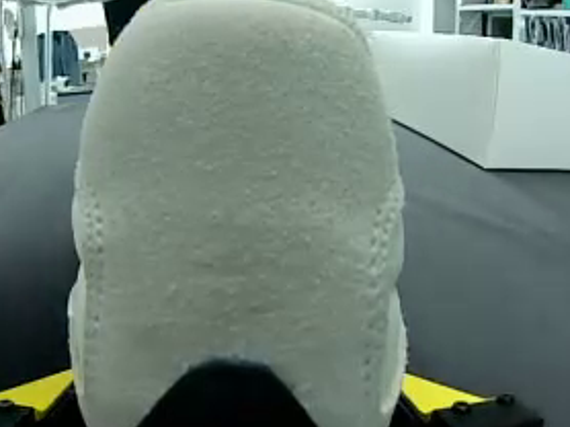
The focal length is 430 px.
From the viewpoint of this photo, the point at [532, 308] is 7.8 inches away.
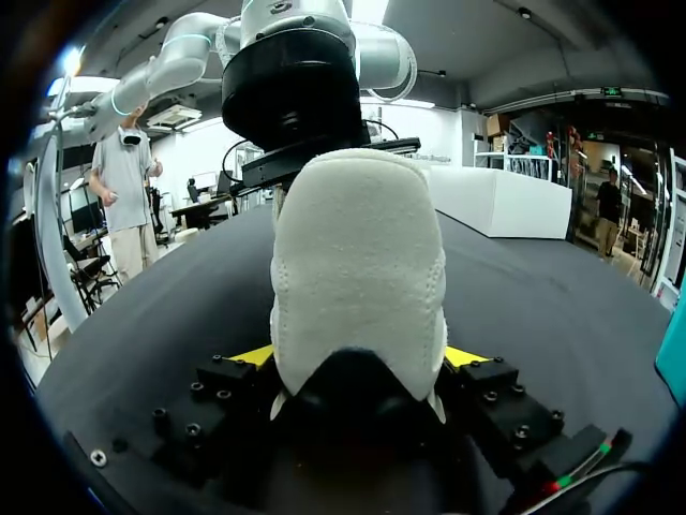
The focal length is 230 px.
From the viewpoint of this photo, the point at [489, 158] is 152.0 inches away.
